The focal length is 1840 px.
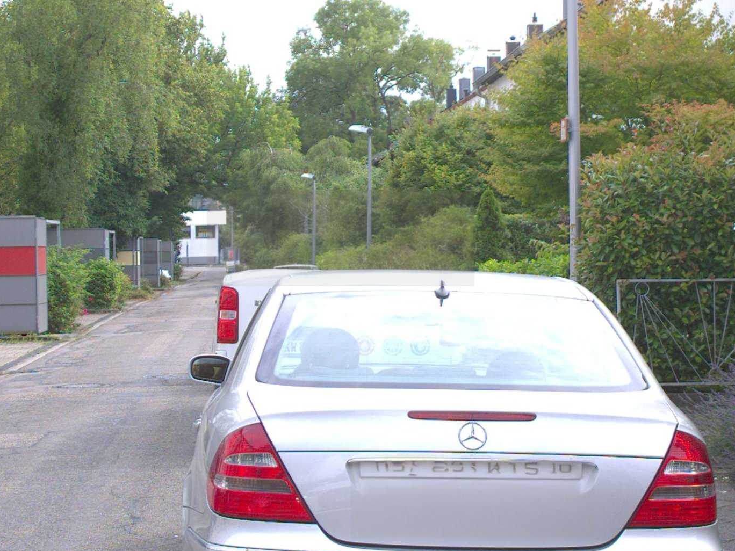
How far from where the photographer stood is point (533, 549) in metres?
5.47

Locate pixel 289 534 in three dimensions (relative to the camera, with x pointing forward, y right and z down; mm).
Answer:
(5463, -230, 764)

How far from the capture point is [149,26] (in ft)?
159

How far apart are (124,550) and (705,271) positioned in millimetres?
7084

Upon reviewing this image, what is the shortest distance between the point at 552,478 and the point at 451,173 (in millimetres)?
29805

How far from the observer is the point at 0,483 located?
40.6 ft

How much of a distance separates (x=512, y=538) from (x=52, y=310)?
30013 millimetres

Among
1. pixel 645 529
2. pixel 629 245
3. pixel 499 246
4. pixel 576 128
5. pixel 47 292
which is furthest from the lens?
pixel 47 292

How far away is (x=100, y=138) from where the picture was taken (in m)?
48.9

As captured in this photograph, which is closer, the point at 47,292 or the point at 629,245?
the point at 629,245

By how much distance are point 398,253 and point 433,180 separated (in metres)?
22.3

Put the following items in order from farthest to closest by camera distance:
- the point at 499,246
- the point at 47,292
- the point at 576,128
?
the point at 47,292 → the point at 499,246 → the point at 576,128

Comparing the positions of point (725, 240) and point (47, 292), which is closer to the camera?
point (725, 240)

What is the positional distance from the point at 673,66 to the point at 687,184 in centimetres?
342

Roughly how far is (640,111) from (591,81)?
100 centimetres

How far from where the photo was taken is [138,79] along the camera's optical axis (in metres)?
52.0

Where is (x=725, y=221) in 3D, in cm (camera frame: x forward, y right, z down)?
(1511, 291, -44)

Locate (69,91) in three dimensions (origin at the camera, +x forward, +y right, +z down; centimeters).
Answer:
(5072, -825, -507)

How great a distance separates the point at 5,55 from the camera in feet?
161

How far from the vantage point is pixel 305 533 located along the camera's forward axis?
5467 millimetres

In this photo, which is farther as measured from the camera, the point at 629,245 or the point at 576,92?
the point at 576,92

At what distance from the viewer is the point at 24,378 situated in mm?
24281

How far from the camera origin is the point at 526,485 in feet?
18.0
